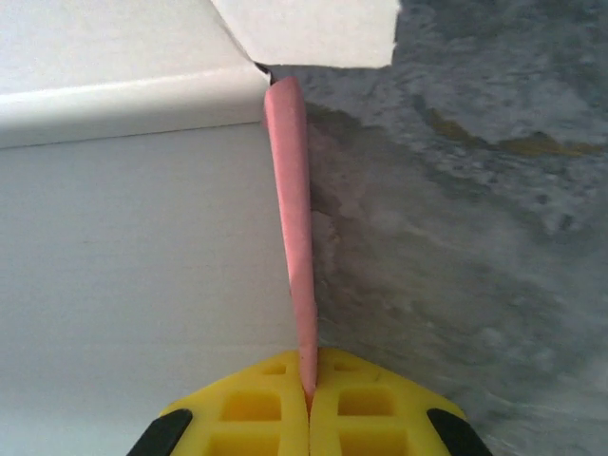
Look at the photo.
Query: please estimate depth for point [228, 86]
I need it in cm. Reply in plain English.
Result: Relative to the camera, point [228, 86] sits at a depth of 8.9 cm.
Query: If I'm looking through this camera, how far away is point [267, 294]? I need it in cm. Reply in plain English.
Result: From the viewpoint of this photo, point [267, 294] is 9.8 cm away.
Query: Let me know the depth of point [242, 304]. I need it in cm. Reply in plain English.
Result: The camera sees point [242, 304] at a depth of 9.9 cm.
Query: Looking at this photo, what's the depth of point [369, 114]? I need it in cm. Reply in plain English.
Result: Seen from the camera, point [369, 114] lies at a depth of 9.1 cm.
Query: does the camera sit more than 4 cm from point [511, 412]
Result: yep
Query: Based on this photo, what's the distance between point [242, 304] and point [254, 273]? I need it in cm. Reply in plain English.
Result: Point [254, 273] lies at a distance from point [242, 304] of about 0.9 cm.
Query: What's the distance to point [540, 368] from the camera position? I need it in cm. Reply in plain English.
Result: From the lens, point [540, 368] is about 8.4 cm away.
Query: Compute the norm of the vector from point [540, 368] to point [228, 86]. I need it in cm. Reply in plain English.
Result: Measured point to point, point [540, 368] and point [228, 86] are 9.8 cm apart.
